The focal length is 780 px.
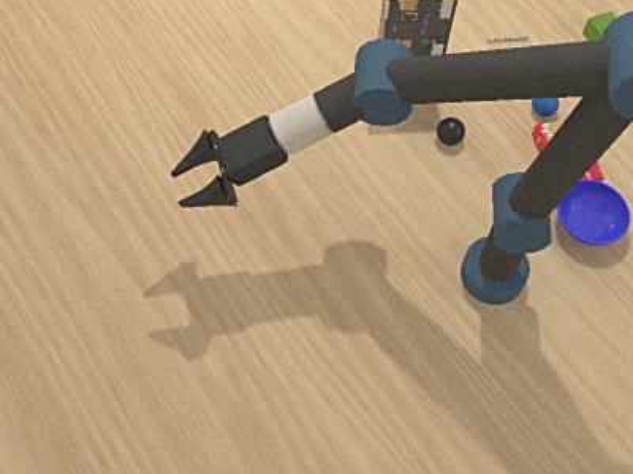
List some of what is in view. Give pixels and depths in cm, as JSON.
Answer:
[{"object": "ball", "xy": [450, 131], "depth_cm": 102.9}, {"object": "bowl", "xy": [594, 214], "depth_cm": 100.6}]

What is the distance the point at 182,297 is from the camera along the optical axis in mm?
951

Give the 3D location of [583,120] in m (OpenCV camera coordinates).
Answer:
(0.234, -0.102, 0.661)

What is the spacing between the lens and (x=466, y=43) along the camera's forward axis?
115.2cm

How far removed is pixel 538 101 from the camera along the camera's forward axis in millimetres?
1061

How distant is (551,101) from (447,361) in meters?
0.40

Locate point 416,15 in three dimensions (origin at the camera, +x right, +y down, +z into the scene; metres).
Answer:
(0.124, -0.276, 0.948)

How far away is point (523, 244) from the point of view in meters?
0.82

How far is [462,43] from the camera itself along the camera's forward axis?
1.15 metres

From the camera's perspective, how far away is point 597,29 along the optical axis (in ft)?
3.70

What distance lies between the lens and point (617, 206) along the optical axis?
0.99 m

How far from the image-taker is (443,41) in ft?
3.26
